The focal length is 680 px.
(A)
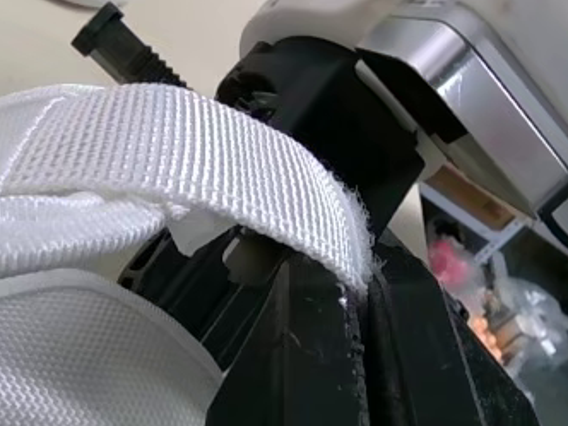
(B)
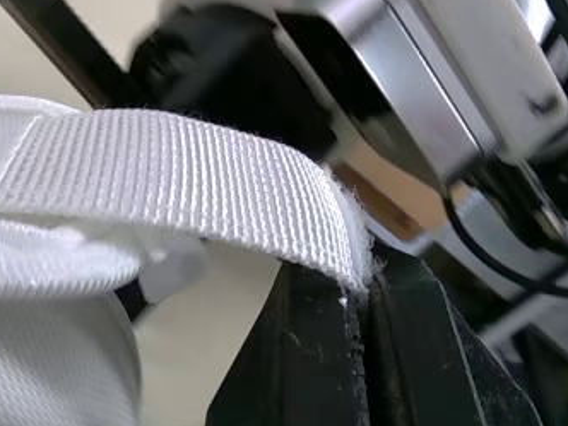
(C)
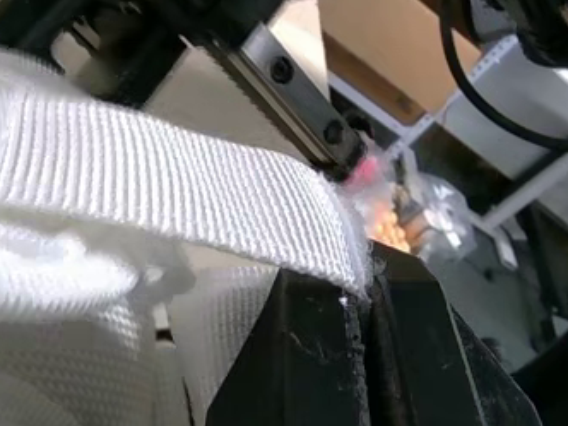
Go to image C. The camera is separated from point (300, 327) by 7 cm.
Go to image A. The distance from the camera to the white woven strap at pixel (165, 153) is 8 cm.
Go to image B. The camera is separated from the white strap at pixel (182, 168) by 8 cm.
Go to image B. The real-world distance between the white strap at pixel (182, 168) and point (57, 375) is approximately 5 cm.
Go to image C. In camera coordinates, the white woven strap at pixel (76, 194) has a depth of 7 cm.
